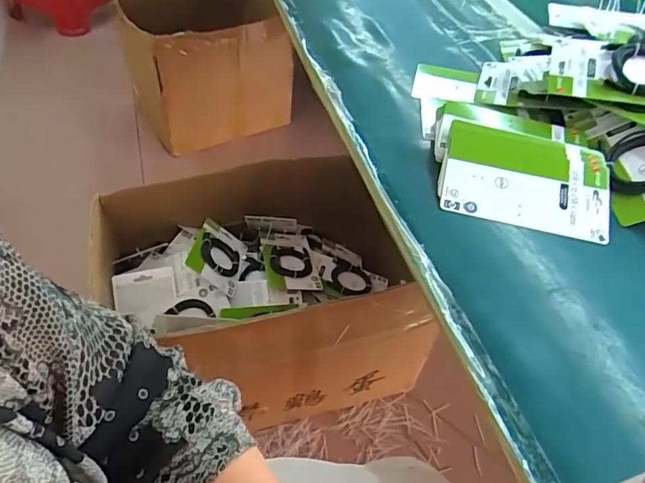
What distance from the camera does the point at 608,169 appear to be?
0.571 meters

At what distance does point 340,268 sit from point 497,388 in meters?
0.599

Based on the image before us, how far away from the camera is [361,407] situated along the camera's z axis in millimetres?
1139

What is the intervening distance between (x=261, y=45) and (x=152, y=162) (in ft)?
1.768

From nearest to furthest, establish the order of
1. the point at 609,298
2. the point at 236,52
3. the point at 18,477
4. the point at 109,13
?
the point at 18,477, the point at 609,298, the point at 236,52, the point at 109,13

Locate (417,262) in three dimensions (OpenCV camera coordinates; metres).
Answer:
(0.095, 0.021, 0.482)

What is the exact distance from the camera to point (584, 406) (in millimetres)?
392

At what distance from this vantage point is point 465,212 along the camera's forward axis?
0.546m

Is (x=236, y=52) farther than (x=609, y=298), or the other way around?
(x=236, y=52)

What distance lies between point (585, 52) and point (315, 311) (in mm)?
524

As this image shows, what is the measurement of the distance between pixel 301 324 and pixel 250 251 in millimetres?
271

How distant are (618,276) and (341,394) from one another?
2.223 feet

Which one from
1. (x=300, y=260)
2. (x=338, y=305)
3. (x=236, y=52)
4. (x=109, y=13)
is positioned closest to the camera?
(x=338, y=305)

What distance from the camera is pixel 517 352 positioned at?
0.425 metres

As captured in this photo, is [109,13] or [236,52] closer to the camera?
[236,52]

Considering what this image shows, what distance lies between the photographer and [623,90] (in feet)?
1.966

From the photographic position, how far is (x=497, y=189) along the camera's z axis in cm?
55.9

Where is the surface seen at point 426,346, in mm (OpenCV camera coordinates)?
(221, 223, 1032)

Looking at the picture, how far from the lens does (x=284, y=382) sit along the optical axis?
2.955ft

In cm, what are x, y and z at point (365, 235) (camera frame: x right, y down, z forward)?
(10.1, -1.4, 115.5)

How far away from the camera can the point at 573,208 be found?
545 millimetres

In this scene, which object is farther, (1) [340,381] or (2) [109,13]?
(2) [109,13]

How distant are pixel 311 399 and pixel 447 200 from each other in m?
0.610
